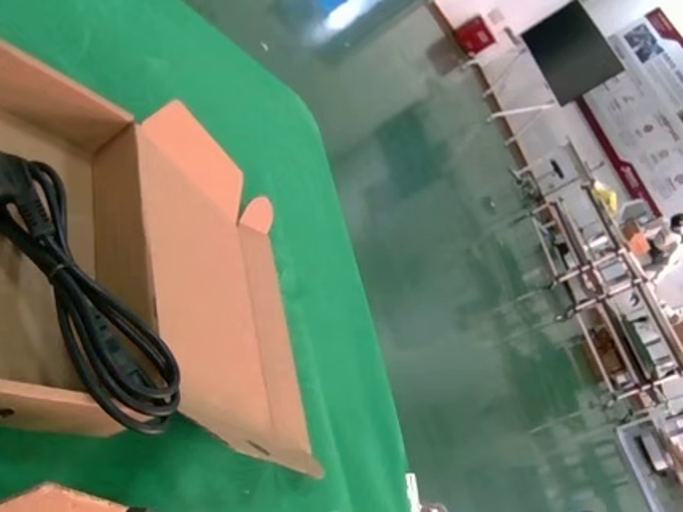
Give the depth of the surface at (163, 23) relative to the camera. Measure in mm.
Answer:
731 mm
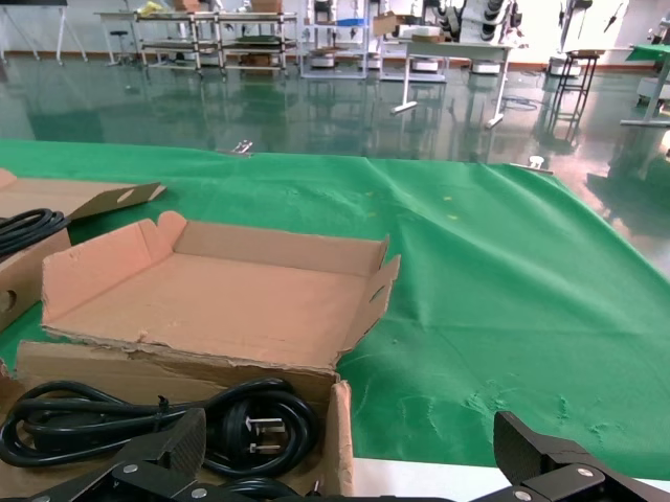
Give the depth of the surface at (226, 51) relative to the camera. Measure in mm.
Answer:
4930 mm
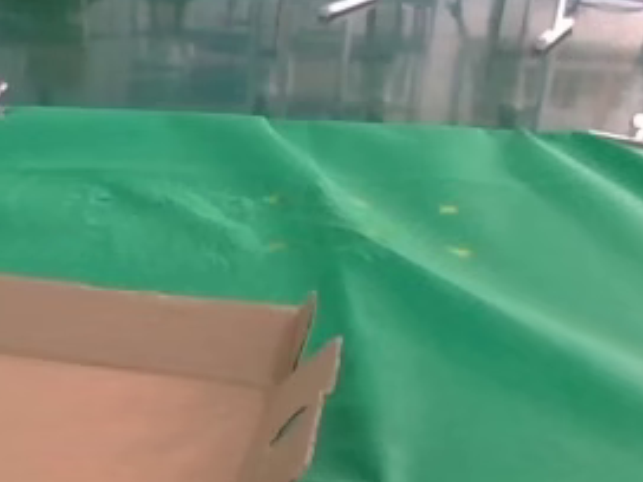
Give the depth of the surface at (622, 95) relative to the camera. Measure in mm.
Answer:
3077 mm
